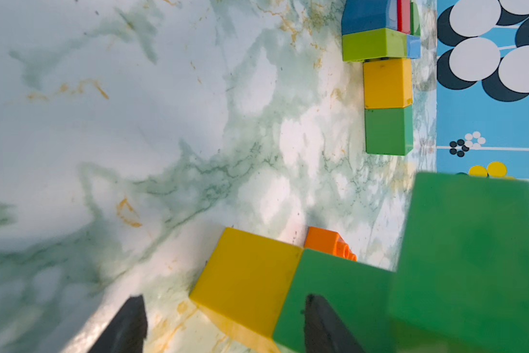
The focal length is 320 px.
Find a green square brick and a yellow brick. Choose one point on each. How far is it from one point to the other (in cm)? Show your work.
Green square brick: at (388, 125), depth ≈ 27.8 cm
Yellow brick: at (388, 74), depth ≈ 27.3 cm
Gap in the image plane ≈ 4.0 cm
Depth gap = 27.8 - 27.3 = 0.5 cm
Straight-line distance = √(gap in the image plane² + depth gap²) = √(4.0² + 0.5²) = 4.0 cm
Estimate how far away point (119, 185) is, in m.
0.11
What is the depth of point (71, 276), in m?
0.09
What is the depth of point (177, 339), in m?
0.12
